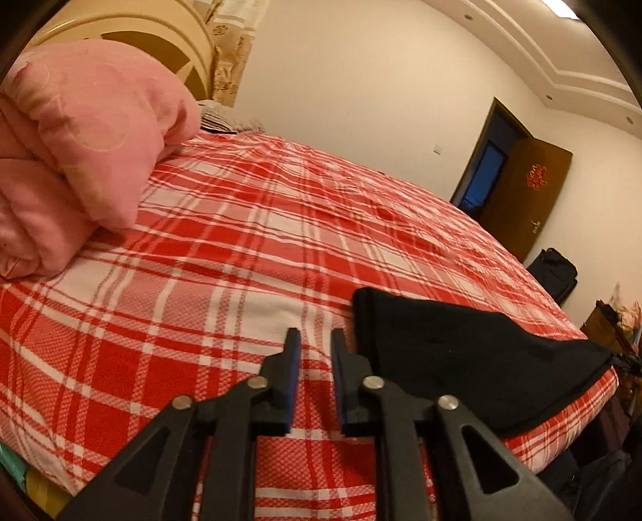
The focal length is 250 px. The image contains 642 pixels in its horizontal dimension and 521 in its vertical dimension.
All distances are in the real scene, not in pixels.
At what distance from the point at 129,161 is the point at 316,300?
202 millimetres

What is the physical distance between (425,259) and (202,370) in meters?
0.370

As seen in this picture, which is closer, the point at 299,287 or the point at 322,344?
the point at 322,344

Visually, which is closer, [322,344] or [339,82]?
[322,344]

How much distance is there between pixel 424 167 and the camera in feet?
7.143

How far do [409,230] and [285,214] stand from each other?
0.309m

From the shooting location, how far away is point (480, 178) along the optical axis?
3.615m

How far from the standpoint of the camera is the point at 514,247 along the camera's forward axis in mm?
2154

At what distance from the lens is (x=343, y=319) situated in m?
0.196

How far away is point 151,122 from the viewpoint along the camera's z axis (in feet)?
0.551

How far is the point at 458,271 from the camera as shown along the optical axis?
16.18 inches

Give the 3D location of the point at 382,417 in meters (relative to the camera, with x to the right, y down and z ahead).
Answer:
(0.020, 0.042, 0.061)

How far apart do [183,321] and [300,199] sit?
0.304 metres

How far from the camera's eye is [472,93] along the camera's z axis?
1653mm

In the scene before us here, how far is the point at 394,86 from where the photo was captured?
1.682 m

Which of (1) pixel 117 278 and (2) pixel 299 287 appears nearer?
(1) pixel 117 278

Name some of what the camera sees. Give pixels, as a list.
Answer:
- black bag (555, 273)
- brown door (521, 192)
- rolled pink quilt (80, 152)
- cream headboard (160, 36)

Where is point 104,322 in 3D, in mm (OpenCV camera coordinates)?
(-137, 32, 116)
